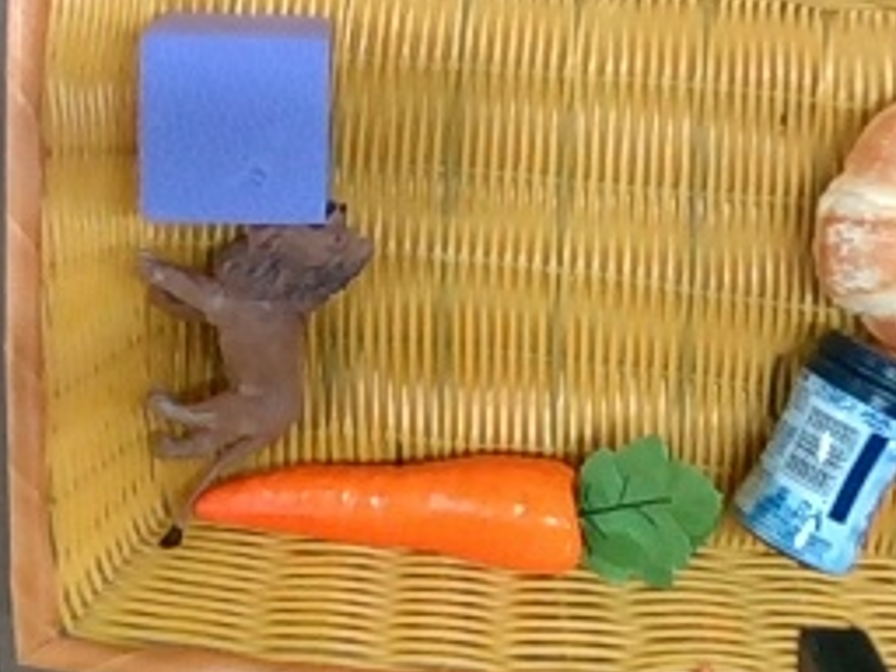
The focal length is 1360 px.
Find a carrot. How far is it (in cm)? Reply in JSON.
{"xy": [505, 512], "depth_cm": 48.1}
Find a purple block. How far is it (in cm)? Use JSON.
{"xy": [232, 85], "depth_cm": 42.4}
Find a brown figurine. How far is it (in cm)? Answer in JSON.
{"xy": [281, 274], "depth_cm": 46.7}
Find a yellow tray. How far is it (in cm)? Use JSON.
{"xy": [614, 68], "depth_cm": 49.5}
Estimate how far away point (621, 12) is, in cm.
49.1
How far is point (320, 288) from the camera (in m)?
0.471
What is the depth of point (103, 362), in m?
0.471
